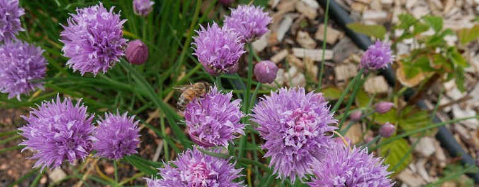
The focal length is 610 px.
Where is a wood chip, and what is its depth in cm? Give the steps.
Pixel: (312, 53)
Edge pixels: (292, 51), (332, 55)
Size in pixels = √((332 − 292)² + (55 − 51)²) = 40 px
Real size ≈ 3.6 cm
Distance from the camera = focal length × real size / size in pixels = 610 × 3.6 / 40 = 54.9 cm
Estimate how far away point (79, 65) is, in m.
0.34
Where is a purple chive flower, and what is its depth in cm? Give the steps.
Pixel: (294, 130)
Edge pixels: (290, 89), (300, 179)
Size in pixels = √((300 − 290)² + (179 − 89)²) = 91 px
Real size ≈ 4.8 cm
Distance from the camera = focal length × real size / size in pixels = 610 × 4.8 / 91 = 32.2 cm
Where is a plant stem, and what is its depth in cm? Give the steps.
Pixel: (249, 77)
Edge pixels: (246, 112), (251, 44)
Size in pixels = √((251 − 246)² + (112 − 44)²) = 68 px
Real size ≈ 4.2 cm
Distance from the camera = focal length × real size / size in pixels = 610 × 4.2 / 68 = 37.7 cm
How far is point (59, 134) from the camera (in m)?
0.32
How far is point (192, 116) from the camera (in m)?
0.32
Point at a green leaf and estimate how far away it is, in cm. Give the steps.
Pixel: (368, 29)
Edge pixels: (346, 25), (385, 33)
Size in pixels = √((385 − 346)² + (33 − 25)²) = 40 px
Real size ≈ 3.2 cm
Distance from the camera = focal length × real size / size in pixels = 610 × 3.2 / 40 = 48.8 cm
